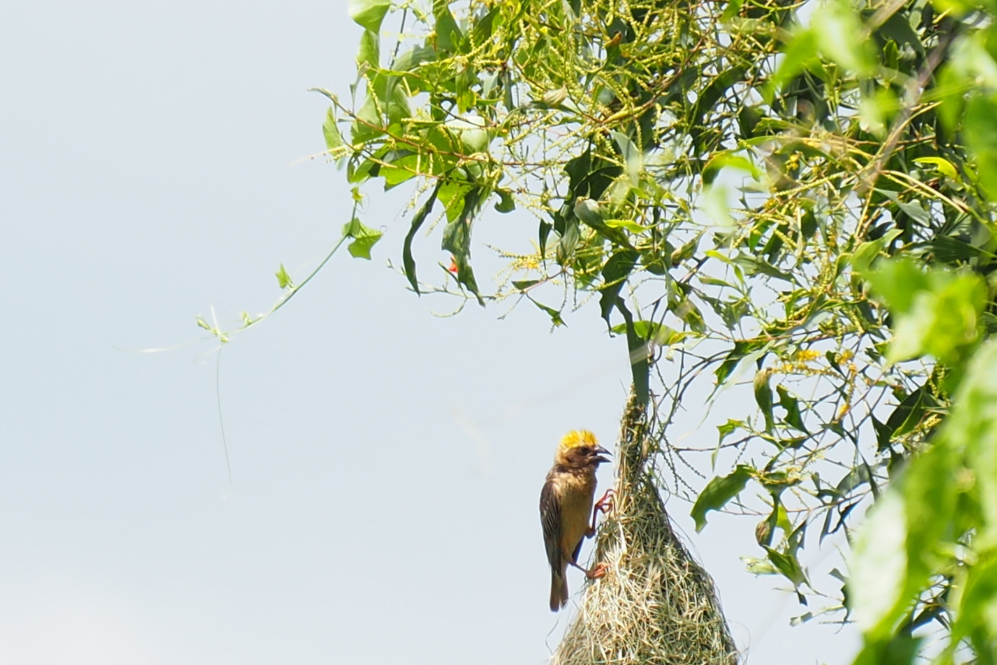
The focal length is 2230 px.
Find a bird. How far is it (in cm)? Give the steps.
Position in the image: (569, 506)
Edges: (555, 611), (581, 430)
Size in pixels = sqrt((581 - 555)**2 + (611 - 430)**2) = 183 px
True size ~ 14.0 cm
Distance from the camera = focal length * true size / size in pixels = 2230 * 14.0 / 183 = 170.6 cm
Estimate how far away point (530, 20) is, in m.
1.060
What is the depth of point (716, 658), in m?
1.466
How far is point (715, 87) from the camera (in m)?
1.072
